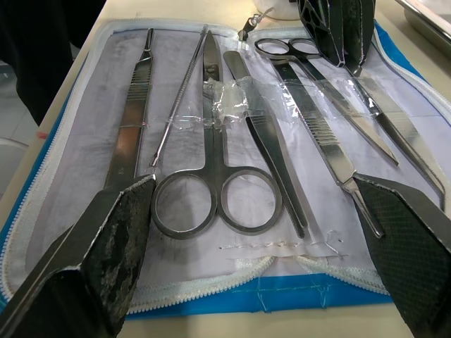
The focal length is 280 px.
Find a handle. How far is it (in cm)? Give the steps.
Location: (184, 174)
Endpoints: (178, 171), (189, 238)
Size in the image = √((189 − 178)² + (238 − 171)²) = 68 px
Physical size ≈ 2.6 cm
Distance = focal length × physical size / size in the image = 280 × 2.6 / 68 = 10.7 cm
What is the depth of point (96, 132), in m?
0.12
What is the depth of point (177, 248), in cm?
9.1
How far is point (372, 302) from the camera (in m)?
0.08
